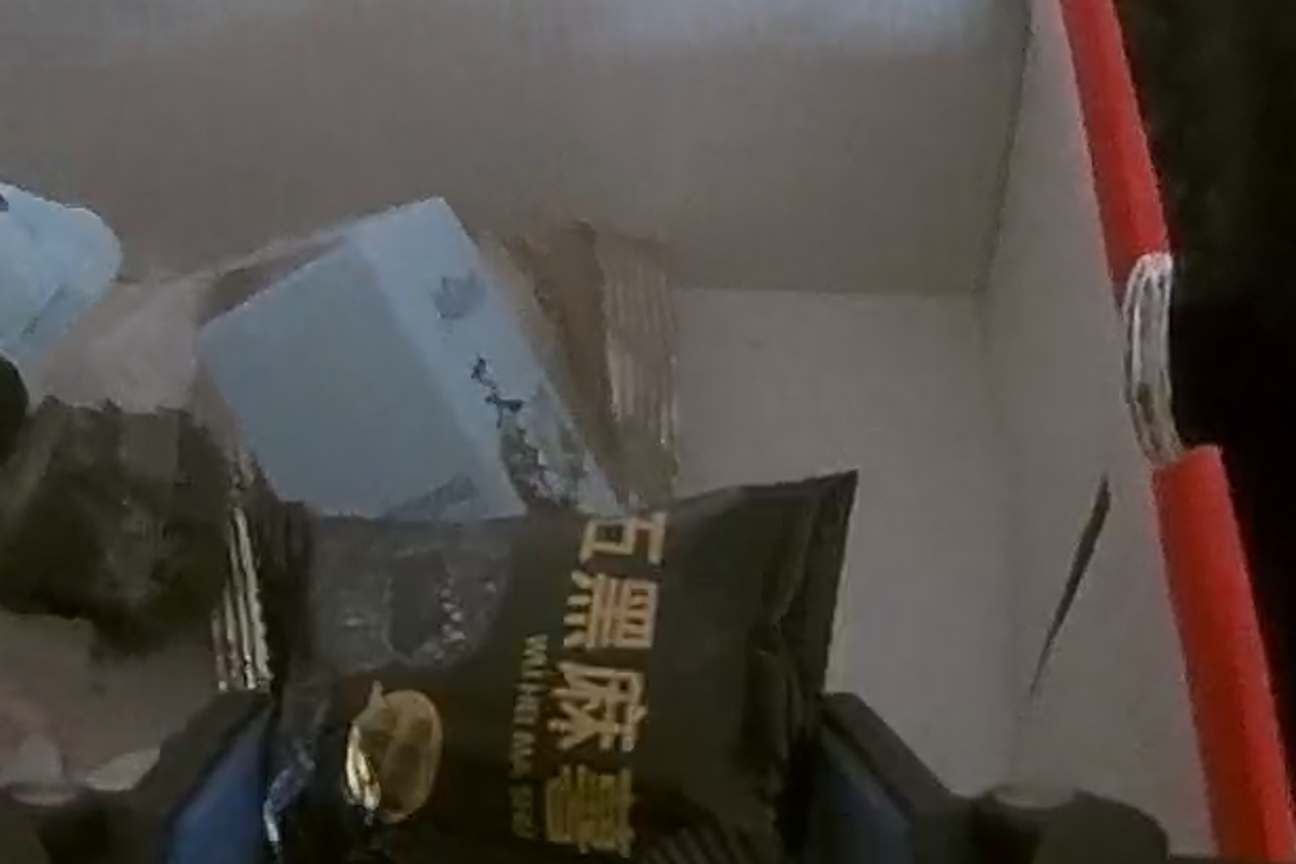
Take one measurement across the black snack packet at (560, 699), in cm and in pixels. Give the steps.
Real size ~ 4.6 cm
Opposite edges: (277, 682), (815, 715)
Size in the image = sqrt((815 - 277)**2 + (715 - 682)**2) = 539 px
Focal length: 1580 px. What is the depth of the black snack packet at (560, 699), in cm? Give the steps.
Depth = focal length * real size / size in the image = 1580 * 4.6 / 539 = 13.5 cm
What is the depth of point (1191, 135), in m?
0.614
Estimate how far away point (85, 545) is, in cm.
23.7
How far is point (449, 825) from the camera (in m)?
0.127
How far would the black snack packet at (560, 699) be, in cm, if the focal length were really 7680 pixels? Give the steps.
Depth = focal length * real size / size in the image = 7680 * 4.6 / 539 = 65.5 cm
